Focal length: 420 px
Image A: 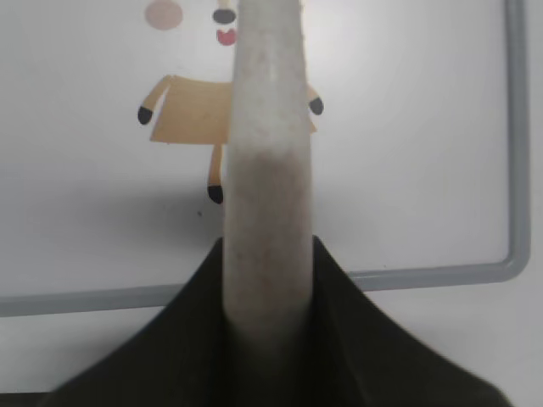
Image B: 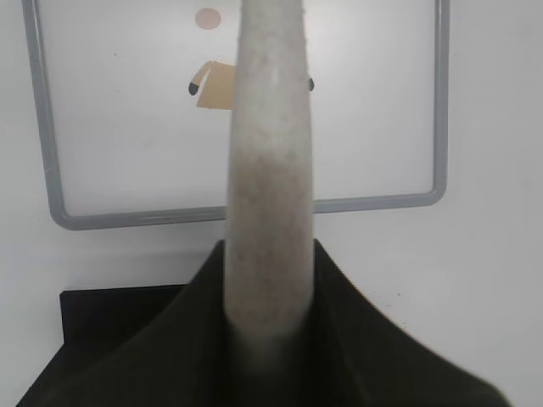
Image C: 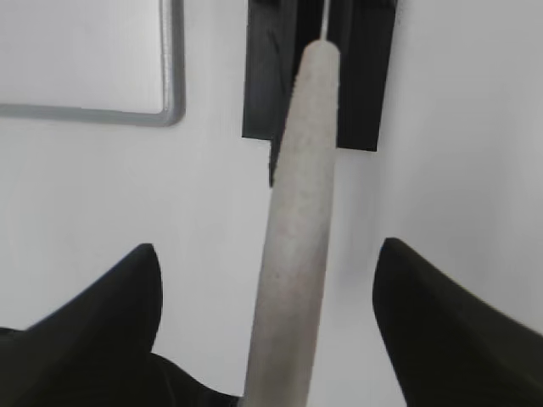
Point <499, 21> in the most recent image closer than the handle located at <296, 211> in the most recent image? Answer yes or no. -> No.
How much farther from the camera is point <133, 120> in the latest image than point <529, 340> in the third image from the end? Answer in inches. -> 3.1 in.
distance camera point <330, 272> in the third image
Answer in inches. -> 10.3 in.
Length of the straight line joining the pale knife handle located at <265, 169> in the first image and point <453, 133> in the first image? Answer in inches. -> 4.0 in.
